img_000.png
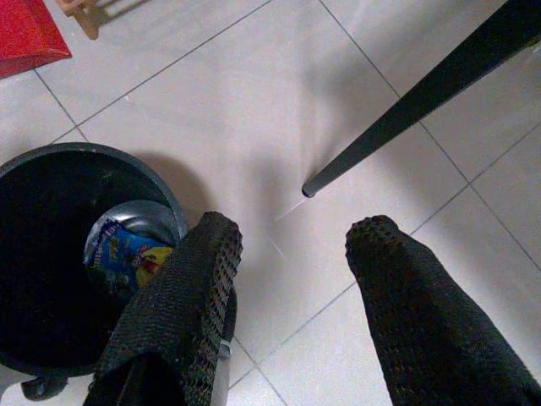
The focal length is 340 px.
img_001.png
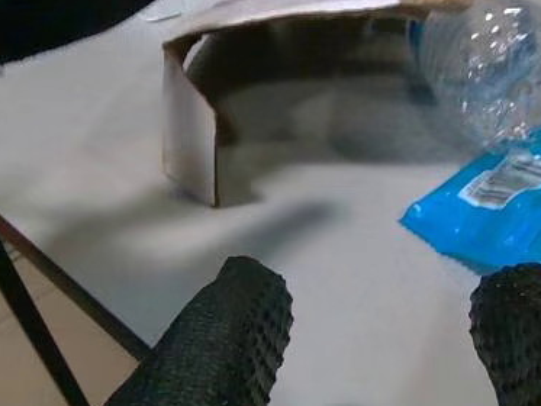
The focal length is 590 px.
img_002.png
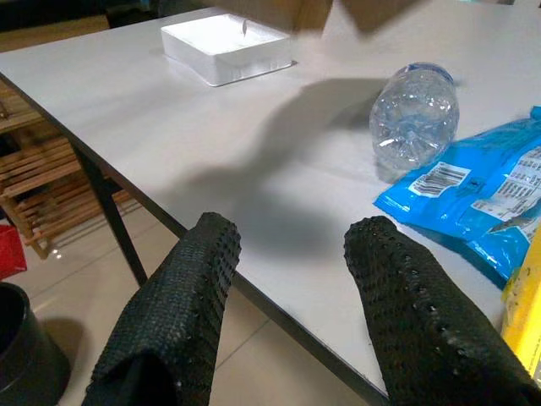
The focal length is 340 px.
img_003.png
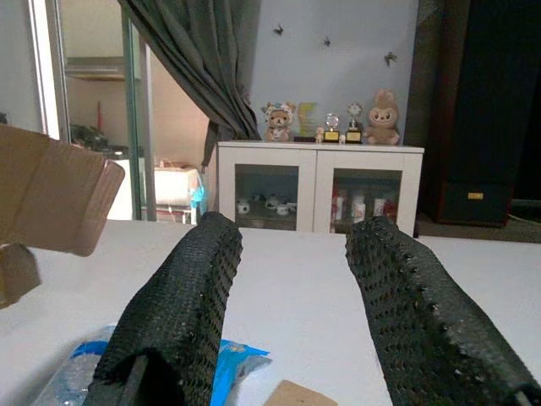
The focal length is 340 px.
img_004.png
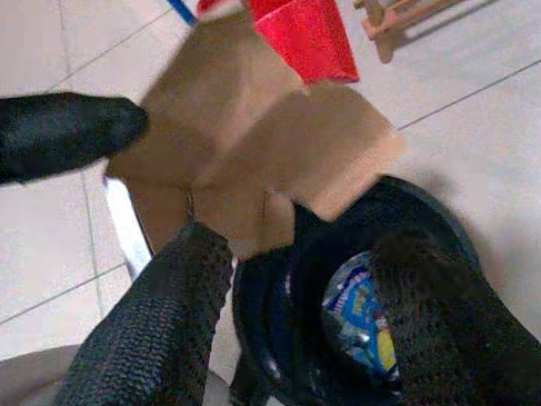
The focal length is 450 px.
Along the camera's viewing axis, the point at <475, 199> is 0.64 metres out.
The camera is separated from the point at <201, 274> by 0.08 metres.
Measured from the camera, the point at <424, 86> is 0.71 metres away.
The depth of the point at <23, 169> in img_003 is 0.26 metres.
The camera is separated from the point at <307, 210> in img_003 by 1.16 metres.
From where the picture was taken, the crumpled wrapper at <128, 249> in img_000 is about 0.61 metres away.
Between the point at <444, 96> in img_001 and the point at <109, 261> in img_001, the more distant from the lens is the point at <444, 96> in img_001.
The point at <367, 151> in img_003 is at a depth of 1.09 metres.
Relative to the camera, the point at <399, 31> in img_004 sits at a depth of 0.76 metres.
